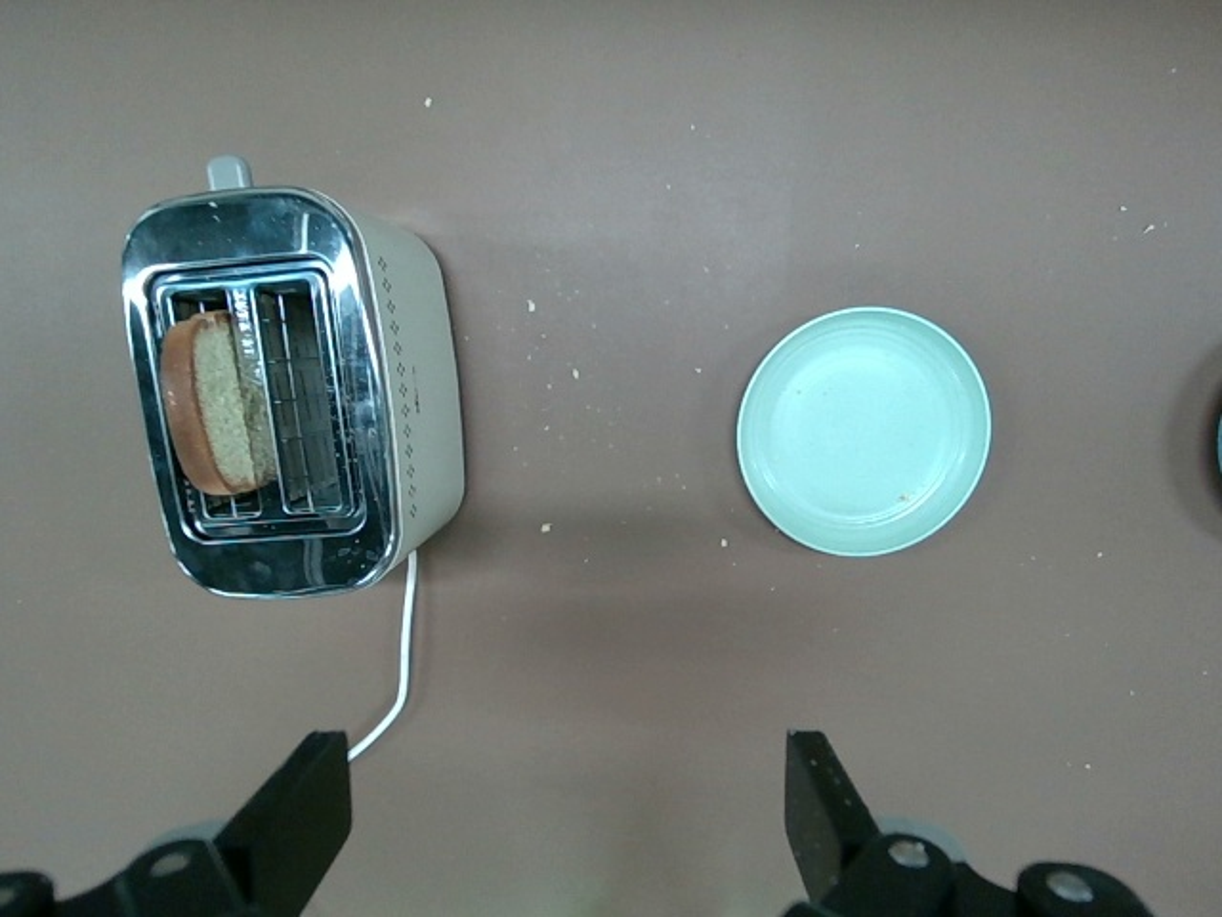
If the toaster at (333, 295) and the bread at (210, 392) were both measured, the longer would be the toaster.
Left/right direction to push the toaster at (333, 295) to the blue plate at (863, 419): right.
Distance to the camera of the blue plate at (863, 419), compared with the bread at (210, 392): farther.
